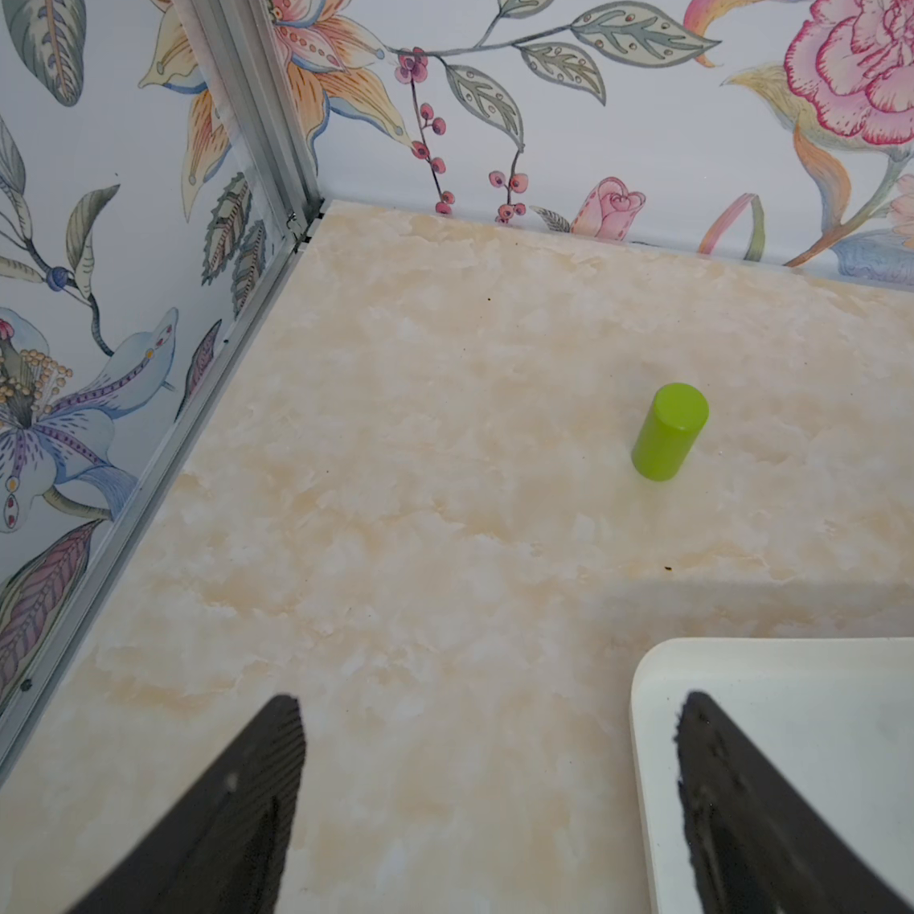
Query: aligned with the small green cylinder near 679,409 within 4 centimeters?
Result: Nope
Query: How far is the small green cylinder near 679,409 beyond where the jaws currently end, along the gripper axis? Give it in centimetres.
Result: Approximately 19.8 centimeters
